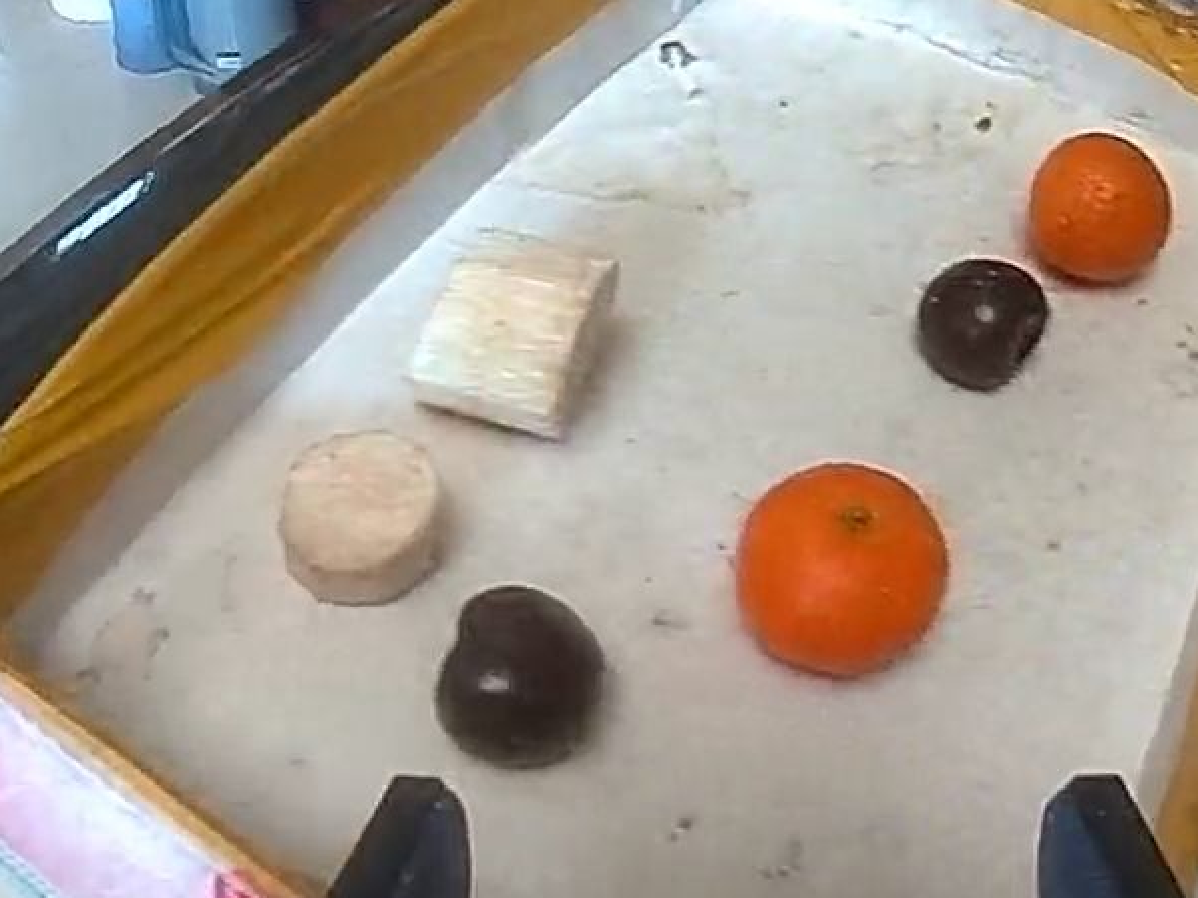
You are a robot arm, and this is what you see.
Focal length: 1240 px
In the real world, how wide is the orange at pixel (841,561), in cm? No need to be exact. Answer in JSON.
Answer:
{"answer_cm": 3}
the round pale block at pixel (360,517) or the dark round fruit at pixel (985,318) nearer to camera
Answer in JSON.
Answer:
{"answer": "round pale block"}
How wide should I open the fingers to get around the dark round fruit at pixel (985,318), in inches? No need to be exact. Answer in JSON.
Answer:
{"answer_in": 1}
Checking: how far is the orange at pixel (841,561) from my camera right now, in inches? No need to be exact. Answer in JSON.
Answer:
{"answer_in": 8}
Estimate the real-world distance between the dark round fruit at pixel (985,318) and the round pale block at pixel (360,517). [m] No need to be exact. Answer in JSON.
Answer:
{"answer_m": 0.13}
